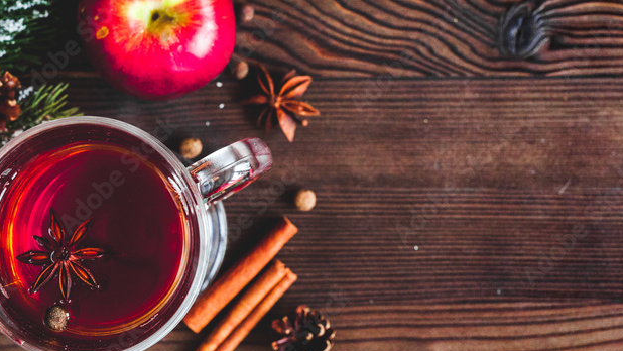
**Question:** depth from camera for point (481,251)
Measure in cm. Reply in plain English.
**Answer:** It's 39.4 centimetres away.

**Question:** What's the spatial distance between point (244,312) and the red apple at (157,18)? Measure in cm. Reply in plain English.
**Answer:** Around 15.0 centimetres.

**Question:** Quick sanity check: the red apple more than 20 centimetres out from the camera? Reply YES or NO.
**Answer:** YES

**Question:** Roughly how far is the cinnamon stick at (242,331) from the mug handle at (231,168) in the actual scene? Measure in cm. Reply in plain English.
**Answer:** Just about 11.8 centimetres.

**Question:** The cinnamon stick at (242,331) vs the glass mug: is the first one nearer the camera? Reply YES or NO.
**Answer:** NO

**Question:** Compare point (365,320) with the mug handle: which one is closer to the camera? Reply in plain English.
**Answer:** It looks like the mug handle is nearer.

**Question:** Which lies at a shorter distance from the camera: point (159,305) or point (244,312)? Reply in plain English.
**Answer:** The nearer one is point (159,305).

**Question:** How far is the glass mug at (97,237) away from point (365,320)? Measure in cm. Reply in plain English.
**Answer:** About 15.0 centimetres apart.

